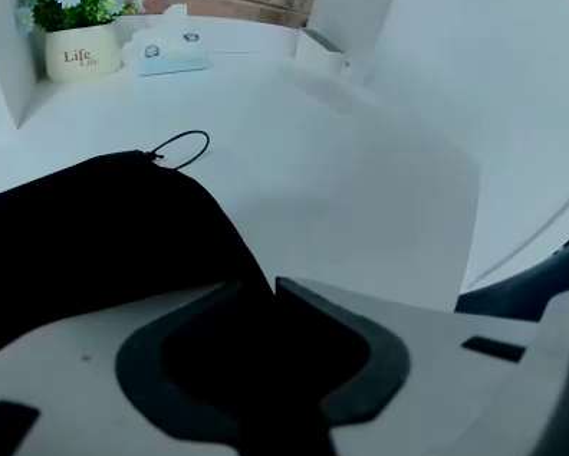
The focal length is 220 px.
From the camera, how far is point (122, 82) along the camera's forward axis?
0.209 meters

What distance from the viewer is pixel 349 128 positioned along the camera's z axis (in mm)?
296

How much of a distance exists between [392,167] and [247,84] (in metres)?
0.259

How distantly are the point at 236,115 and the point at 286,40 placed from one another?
449mm

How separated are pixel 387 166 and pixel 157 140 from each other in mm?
272

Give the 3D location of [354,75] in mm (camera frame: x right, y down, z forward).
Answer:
(206, -405, 493)

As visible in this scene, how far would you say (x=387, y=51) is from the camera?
1.327 feet

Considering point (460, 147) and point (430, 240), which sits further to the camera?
point (460, 147)

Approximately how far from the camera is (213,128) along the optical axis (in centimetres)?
20.9

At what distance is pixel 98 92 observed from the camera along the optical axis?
183 millimetres

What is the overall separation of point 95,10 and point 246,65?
0.292 m

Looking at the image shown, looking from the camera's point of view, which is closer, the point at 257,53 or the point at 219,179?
the point at 219,179

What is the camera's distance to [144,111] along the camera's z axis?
0.629 ft

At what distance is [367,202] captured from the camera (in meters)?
0.210

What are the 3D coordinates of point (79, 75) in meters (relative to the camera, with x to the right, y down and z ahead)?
(-0.297, -0.204, 0.180)

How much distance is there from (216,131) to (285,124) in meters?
0.093

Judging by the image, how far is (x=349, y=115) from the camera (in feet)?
1.071

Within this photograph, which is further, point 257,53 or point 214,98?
point 257,53

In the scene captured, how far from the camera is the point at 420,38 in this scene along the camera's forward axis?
0.340 metres

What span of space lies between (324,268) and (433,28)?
569mm

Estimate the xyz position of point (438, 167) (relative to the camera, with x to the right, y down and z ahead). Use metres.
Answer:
(0.253, -0.084, 0.310)
